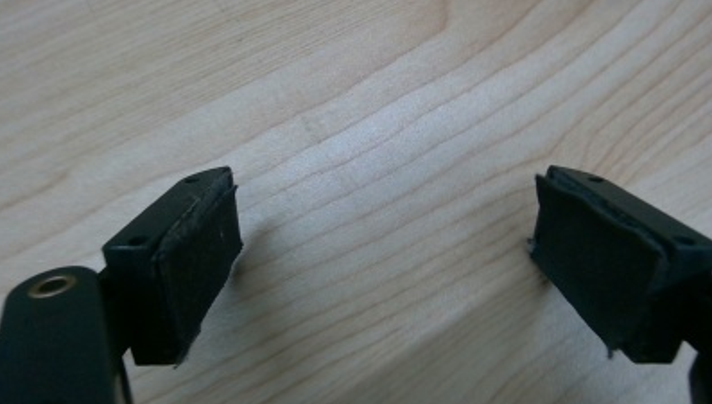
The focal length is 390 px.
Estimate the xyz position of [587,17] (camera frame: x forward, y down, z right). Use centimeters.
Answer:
(12.9, -6.2, 7.8)

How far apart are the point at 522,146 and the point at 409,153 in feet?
0.108

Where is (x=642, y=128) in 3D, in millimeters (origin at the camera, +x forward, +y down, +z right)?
(113, -22, 85)

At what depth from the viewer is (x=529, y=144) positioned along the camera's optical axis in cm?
11.3

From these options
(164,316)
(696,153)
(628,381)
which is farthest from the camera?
(696,153)

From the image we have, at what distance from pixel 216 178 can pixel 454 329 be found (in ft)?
0.218

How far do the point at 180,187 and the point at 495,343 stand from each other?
0.081m

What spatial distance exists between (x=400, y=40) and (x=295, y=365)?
0.339 ft

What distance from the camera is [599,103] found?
0.383 feet

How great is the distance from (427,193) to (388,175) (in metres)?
0.012

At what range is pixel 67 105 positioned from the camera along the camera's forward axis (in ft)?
0.409

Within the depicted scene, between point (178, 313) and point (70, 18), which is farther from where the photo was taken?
point (70, 18)

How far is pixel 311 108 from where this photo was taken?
0.394ft

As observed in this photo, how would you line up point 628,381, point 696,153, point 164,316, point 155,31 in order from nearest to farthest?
1. point 164,316
2. point 628,381
3. point 696,153
4. point 155,31

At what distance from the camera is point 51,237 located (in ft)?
0.356

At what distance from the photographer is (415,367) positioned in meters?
0.093

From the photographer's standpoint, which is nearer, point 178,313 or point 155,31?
point 178,313

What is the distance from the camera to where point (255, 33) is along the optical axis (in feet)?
0.433

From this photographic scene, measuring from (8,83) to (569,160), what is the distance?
0.587 ft

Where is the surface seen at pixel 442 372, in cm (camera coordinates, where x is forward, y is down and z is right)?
(9.2, 4.0, 2.0)

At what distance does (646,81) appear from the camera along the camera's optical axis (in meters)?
0.119

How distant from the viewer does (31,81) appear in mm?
129

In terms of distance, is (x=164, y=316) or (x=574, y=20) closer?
(x=164, y=316)
